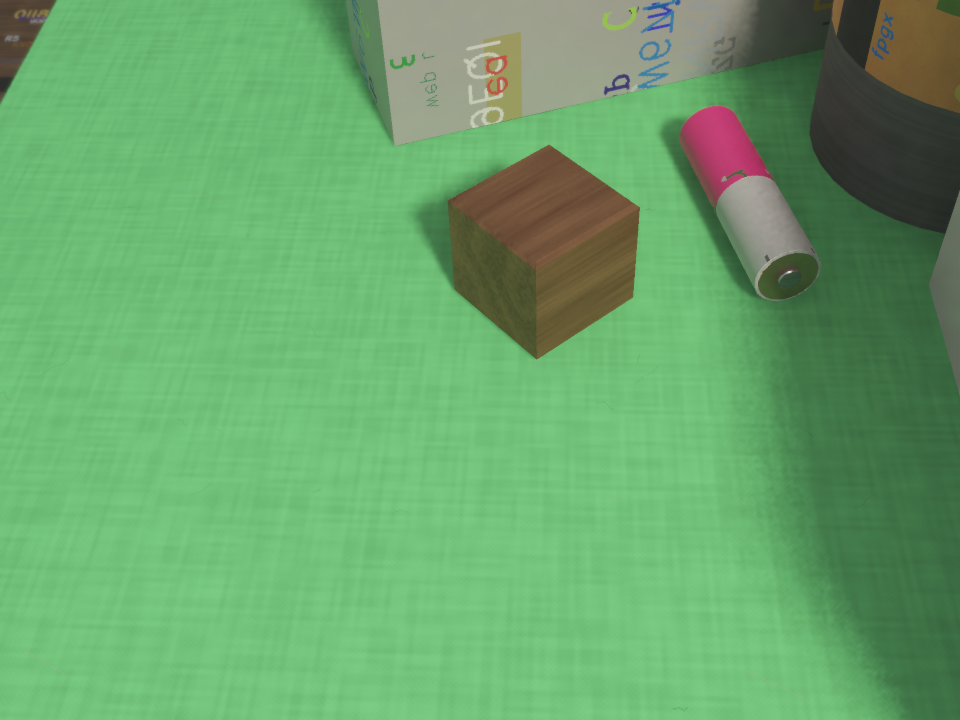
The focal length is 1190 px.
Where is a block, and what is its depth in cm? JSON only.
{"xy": [543, 249], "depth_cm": 28.8}
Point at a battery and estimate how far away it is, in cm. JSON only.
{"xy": [749, 205], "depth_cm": 32.2}
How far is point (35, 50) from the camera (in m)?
0.419
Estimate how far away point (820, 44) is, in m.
0.396
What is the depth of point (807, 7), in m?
0.384
